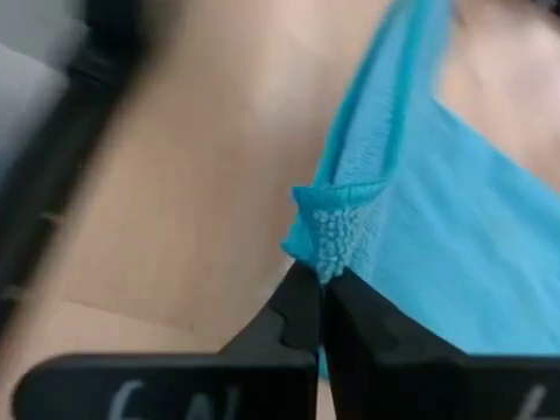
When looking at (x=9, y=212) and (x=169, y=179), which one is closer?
(x=9, y=212)

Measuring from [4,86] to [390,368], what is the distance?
0.556ft

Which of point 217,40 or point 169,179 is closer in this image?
point 169,179

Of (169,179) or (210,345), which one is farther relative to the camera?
(169,179)

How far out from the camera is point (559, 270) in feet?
0.804

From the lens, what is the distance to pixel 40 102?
5.86 inches

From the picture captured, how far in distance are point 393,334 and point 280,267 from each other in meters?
0.102

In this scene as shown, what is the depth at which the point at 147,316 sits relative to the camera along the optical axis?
13.2 cm

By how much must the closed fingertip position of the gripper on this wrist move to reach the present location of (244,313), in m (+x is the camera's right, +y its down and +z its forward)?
(-0.027, 0.021, 0.038)

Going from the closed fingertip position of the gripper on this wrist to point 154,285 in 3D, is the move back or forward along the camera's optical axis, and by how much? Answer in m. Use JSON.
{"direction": "forward", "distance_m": 0.029}

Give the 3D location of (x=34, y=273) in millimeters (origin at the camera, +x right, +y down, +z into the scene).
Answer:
(-80, 21, 124)

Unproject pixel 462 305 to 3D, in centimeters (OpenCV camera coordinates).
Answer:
(9.5, 4.9, 19.4)

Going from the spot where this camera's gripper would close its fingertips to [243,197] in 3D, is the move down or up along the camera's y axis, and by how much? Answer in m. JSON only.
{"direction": "up", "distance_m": 0.024}

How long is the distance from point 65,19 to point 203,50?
0.207 ft

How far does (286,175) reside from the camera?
18.5cm

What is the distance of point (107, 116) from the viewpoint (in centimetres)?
16.0

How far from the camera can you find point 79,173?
14.4cm

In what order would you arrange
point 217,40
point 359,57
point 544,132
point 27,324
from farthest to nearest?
1. point 544,132
2. point 359,57
3. point 217,40
4. point 27,324

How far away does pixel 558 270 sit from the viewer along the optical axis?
0.244m

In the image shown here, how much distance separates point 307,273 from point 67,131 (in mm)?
114

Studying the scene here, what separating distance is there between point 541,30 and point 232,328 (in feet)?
1.758

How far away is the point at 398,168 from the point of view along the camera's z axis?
217mm

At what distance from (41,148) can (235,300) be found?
91 millimetres

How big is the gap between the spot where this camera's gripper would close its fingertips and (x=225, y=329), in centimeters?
5.3

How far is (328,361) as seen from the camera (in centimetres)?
8.9

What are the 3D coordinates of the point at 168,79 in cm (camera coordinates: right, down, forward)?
(-5.3, -6.2, 18.1)

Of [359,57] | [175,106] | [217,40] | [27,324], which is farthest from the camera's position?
[359,57]
